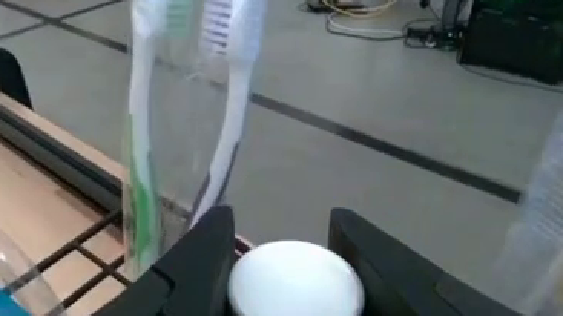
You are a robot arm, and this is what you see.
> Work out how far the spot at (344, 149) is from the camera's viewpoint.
74.9 inches.
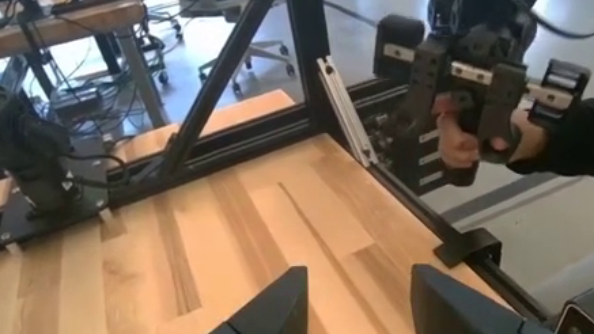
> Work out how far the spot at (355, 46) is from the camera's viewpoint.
124.2 inches.
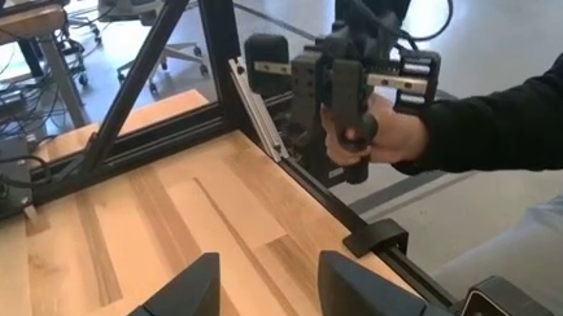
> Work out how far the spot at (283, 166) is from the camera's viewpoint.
21.3 inches.
